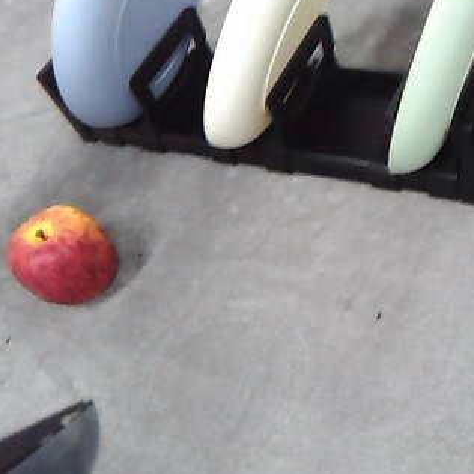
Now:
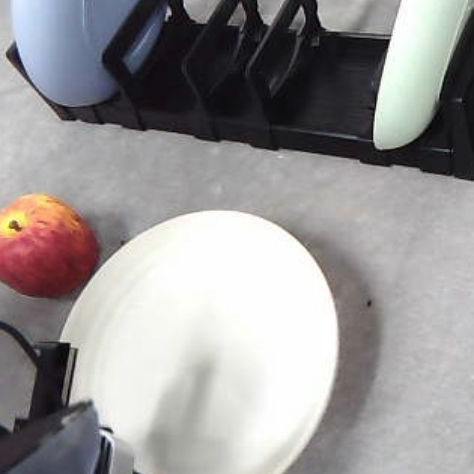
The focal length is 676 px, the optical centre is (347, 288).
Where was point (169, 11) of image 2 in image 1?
[192, 44]
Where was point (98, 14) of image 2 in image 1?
[131, 41]
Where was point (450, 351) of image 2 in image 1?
[456, 362]
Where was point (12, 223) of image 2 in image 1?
[38, 232]
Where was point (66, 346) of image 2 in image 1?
moved
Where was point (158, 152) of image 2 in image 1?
[177, 173]
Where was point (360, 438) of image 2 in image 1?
[369, 442]
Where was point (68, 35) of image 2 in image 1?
[102, 59]
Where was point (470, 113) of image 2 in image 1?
out of view
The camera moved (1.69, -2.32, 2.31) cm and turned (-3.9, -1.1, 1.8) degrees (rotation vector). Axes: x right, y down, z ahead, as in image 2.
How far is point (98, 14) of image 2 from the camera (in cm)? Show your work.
Same point in image 1: (131, 41)
Lens distortion: small
Without the rotation = (131, 41) rotated by (3.9, 1.1, -1.8) degrees = (131, -4)
Parallax in x = 131 - 98 = 33 px
Pixels from centre = 131 - 347 = -216 px
Depth = (focal length · move right - pixels from centre · move ahead) / parallax = (676 · 1.69 - (-216) · 2.31) / 33 = (1142.44 - (-498.96)) / 33 = 1641.4 / 33 = 49.7 cm
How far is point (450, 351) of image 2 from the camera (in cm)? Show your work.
Same point in image 1: (456, 362)
Lens distortion: small
Without the rotation = (456, 362) rotated by (3.9, 1.1, -1.8) degrees = (470, 312)
Parallax in y = 312 - 351 = -39 px
Pixels from centre = 312 - 288 = 24 px
Depth = (focal length · move down - pixels from centre · move ahead) / parallax = (676 · (-2.32) - 24 · 2.31) / (-39) = (-1568.32 - 55.44) / (-39) = -1623.76 / (-39) = 41.6 cm
